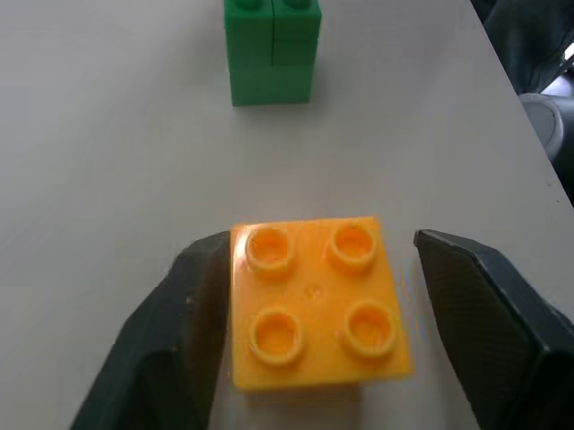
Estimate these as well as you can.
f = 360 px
### 20 cm: is the yellow-orange cube seen at (315, 305) farther than that from the camera? Write 1 for yes and 0 for no.
0

### 3.6 cm: is the spot at pixel (259, 370) farther than that from the camera? Write 1 for yes and 0 for no.
1

### 20 cm: is the spot at pixel (308, 97) farther than that from the camera? Write 1 for yes and 0 for no.
0

### 8.7 cm: is the spot at pixel (262, 93) farther than that from the camera? Write 1 for yes and 0 for no.
1

### 18 cm: is the spot at pixel (364, 322) farther than that from the camera? Write 1 for yes and 0 for no.
0

### 9.4 cm: is the spot at pixel (506, 88) farther than that from the camera? Write 1 for yes and 0 for no.
1

### Roughly how far is the spot at pixel (259, 370) from the spot at pixel (506, 88) in the actual scene? Round it. Tell me briefly.
I get 16 cm.

### Which one is less deep in the scene, the spot at pixel (235, 232) or the spot at pixel (246, 20)? Tell me briefly.
The nearer one is the spot at pixel (235, 232).

